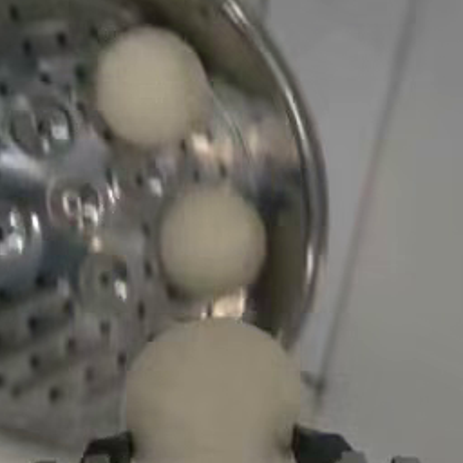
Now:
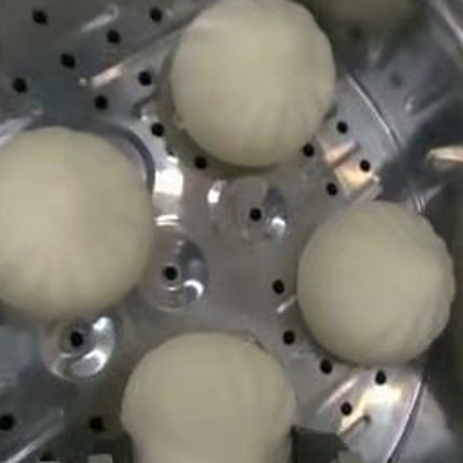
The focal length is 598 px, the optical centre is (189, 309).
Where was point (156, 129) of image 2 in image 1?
[79, 106]
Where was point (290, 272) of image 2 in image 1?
[157, 222]
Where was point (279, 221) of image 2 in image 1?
[156, 185]
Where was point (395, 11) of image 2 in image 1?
[248, 63]
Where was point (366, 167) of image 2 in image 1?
[221, 166]
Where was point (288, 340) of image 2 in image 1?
[148, 270]
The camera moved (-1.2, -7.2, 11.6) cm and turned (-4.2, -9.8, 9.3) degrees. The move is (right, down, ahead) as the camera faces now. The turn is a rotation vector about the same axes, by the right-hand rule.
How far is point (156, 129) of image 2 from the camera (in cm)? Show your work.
Match in image 1: (79, 106)
Lens distortion: small
Without the rotation = (79, 106) rotated by (4.2, 9.8, -9.3) degrees = (146, 73)
Parallax in y = 73 - 129 = -56 px
Pixels from centre = 73 - 309 = -236 px
Depth = (focal length * move down - pixels from centre * move ahead) / parallax = (598 * (-7.2) - (-236) * 11.6) / (-56) = (-4305.6 - (-2737.6)) / (-56) = -1568 / (-56) = 28.0 cm
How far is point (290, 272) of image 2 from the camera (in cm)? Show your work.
Match in image 1: (157, 222)
Lens distortion: small
Without the rotation = (157, 222) rotated by (4.2, 9.8, -9.3) degrees = (242, 174)
Parallax in y = 174 - 272 = -98 px
Pixels from centre = 174 - 309 = -135 px
Depth = (focal length * move down - pixels from centre * move ahead) / parallax = (598 * (-7.2) - (-135) * 11.6) / (-98) = (-4305.6 - (-1566)) / (-98) = -2739.6 / (-98) = 28.0 cm
